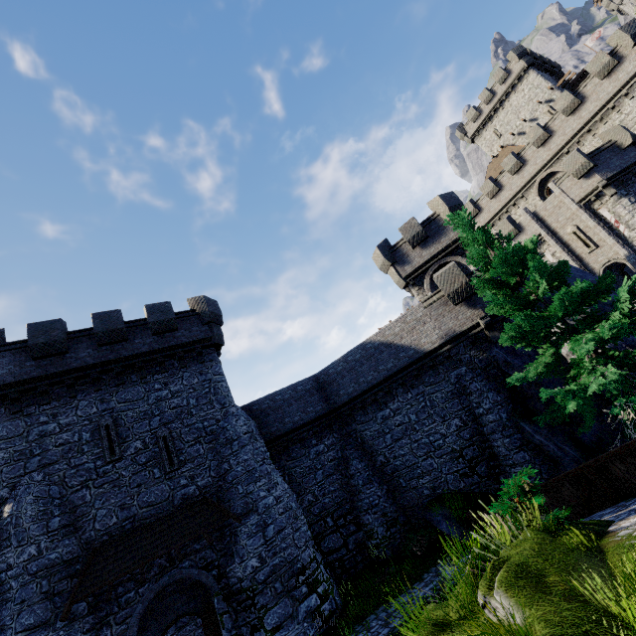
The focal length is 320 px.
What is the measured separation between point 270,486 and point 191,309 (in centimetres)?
1094

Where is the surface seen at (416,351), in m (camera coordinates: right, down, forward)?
(5.52, 1.86, 17.75)

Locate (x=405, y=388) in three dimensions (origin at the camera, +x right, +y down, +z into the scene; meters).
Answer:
(5.04, 4.02, 18.23)

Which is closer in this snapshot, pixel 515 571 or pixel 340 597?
pixel 515 571

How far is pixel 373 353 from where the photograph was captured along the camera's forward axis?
62.8ft

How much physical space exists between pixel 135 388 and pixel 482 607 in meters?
16.6

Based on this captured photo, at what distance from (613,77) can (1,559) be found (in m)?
47.6

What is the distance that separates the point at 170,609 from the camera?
43.2 feet

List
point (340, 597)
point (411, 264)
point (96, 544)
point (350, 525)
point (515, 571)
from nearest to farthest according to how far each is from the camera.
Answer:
1. point (515, 571)
2. point (96, 544)
3. point (340, 597)
4. point (350, 525)
5. point (411, 264)

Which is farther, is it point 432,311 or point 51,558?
point 432,311

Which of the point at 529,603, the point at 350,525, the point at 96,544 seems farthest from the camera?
the point at 350,525

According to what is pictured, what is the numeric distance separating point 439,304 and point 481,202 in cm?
2608

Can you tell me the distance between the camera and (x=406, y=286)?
2339 centimetres

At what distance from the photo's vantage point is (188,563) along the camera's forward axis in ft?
43.9

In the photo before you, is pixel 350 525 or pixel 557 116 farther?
pixel 557 116

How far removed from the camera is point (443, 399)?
17.2 metres

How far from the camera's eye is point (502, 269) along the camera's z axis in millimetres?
11484

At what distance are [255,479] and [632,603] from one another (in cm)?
1431

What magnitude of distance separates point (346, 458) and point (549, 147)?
34.0 meters

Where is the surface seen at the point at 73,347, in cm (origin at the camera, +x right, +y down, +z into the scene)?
(-1220, 146, 1584)

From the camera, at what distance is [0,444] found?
13.3 meters

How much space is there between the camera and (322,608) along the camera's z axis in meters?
13.1

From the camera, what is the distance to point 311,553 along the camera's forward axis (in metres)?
14.5
